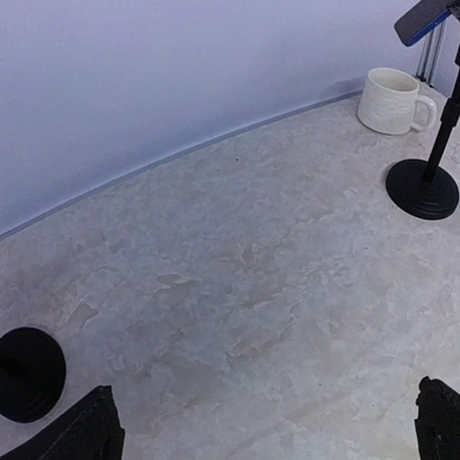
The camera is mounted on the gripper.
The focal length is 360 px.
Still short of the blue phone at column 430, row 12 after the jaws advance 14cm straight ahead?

Yep.

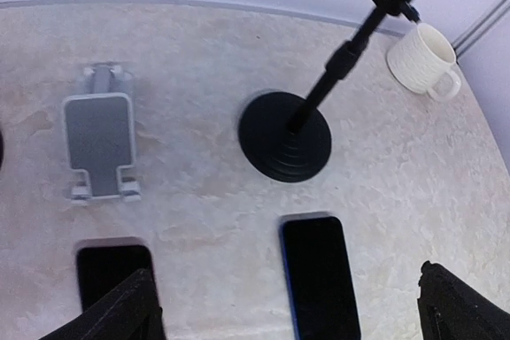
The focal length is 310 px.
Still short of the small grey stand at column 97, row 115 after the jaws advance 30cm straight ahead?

Nope.

